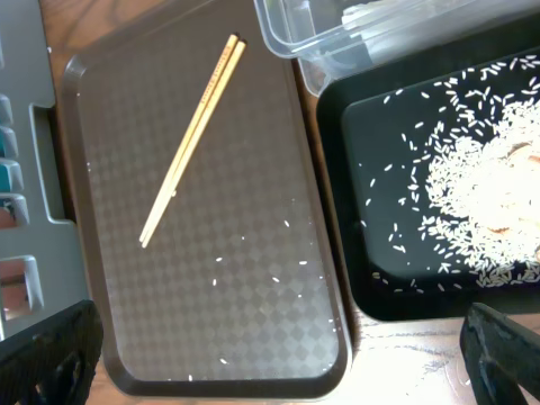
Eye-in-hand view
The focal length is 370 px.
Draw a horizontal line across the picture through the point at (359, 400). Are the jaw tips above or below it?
Above.

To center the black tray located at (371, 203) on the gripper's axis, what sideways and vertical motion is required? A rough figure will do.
Right: 80 millimetres, then down: 60 millimetres.

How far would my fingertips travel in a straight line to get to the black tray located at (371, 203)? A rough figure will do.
233 millimetres.

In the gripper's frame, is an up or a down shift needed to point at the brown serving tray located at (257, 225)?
Down.

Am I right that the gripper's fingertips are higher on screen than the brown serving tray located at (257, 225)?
No.

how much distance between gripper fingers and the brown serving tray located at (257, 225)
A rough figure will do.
259 millimetres.

